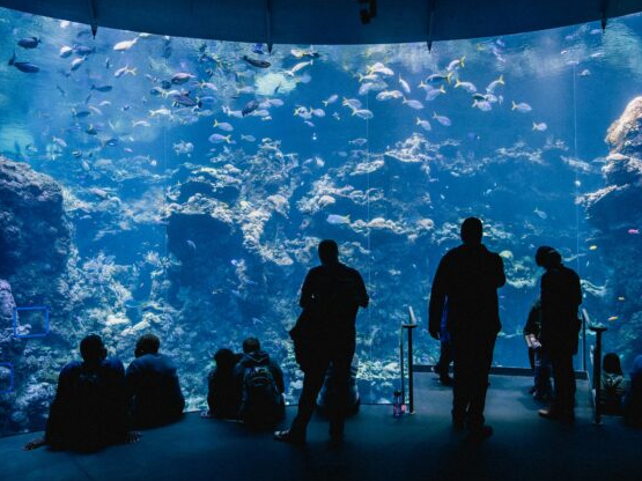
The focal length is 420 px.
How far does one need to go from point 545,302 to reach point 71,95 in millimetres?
45302

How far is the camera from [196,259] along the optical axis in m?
20.4

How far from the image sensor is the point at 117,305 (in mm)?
22802

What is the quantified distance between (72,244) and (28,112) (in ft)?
83.5

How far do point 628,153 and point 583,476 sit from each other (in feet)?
61.3

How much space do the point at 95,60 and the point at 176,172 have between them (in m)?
11.6

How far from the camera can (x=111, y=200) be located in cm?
3082

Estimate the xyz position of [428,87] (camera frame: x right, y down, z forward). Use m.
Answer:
(7.11, -10.02, 27.14)

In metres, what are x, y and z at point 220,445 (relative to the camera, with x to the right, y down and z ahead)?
(-0.90, 1.87, 3.93)

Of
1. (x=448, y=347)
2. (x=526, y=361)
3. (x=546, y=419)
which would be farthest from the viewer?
(x=526, y=361)

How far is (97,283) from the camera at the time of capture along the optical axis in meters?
22.9

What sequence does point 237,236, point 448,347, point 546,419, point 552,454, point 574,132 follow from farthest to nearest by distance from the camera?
point 574,132 → point 237,236 → point 448,347 → point 546,419 → point 552,454

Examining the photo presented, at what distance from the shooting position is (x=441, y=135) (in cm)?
3093

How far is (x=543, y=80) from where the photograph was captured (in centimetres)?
2959

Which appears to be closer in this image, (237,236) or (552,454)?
(552,454)

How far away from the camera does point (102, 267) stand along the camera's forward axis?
26.6m

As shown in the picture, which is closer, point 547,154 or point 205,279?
point 205,279

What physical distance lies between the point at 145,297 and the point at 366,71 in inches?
791

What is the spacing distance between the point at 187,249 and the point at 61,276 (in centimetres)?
494

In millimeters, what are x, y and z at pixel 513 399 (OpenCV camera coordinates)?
(2366, 1952, 4980)

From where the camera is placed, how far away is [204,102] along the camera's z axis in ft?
49.9

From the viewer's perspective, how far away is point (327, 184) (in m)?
23.9

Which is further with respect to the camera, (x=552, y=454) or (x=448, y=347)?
(x=448, y=347)
